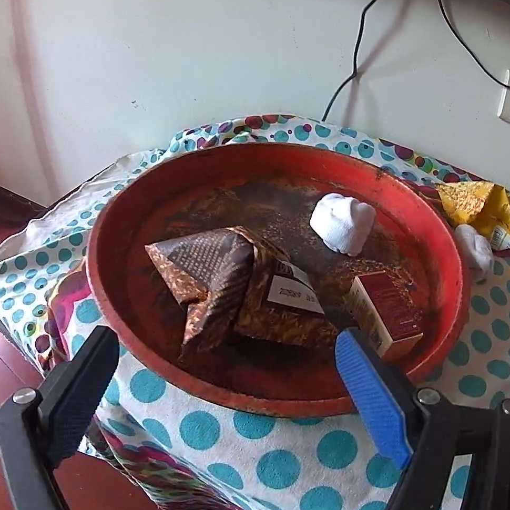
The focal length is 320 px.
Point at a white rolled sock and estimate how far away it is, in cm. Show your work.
Position in the image: (341, 224)
Edge pixels: (329, 248), (353, 197)
Span in pixels = √((353 − 329)² + (248 − 197)²) = 56 px
Actual span ≈ 4.8 cm
Depth = focal length × actual span ÷ span in pixels = 320 × 4.8 ÷ 56 = 27.4 cm
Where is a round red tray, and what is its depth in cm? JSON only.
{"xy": [449, 255], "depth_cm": 23.9}
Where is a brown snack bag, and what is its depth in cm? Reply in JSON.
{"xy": [226, 286], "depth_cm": 17.0}
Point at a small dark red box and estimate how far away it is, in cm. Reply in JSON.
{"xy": [387, 312], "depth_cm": 19.8}
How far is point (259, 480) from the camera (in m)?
0.146
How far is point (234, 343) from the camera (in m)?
0.215
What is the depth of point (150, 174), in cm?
33.1
